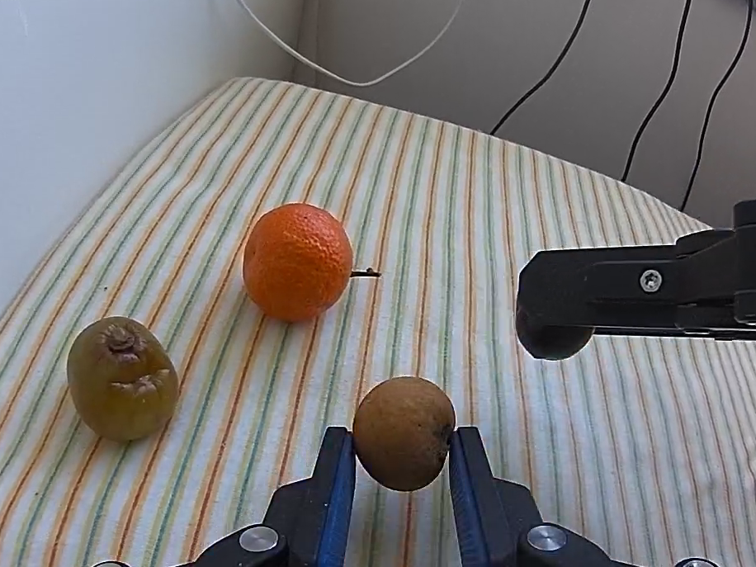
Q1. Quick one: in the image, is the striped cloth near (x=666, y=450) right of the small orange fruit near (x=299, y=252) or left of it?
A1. Right

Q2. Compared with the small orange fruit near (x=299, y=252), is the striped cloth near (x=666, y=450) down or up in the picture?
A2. Down

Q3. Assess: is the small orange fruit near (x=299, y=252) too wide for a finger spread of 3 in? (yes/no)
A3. No

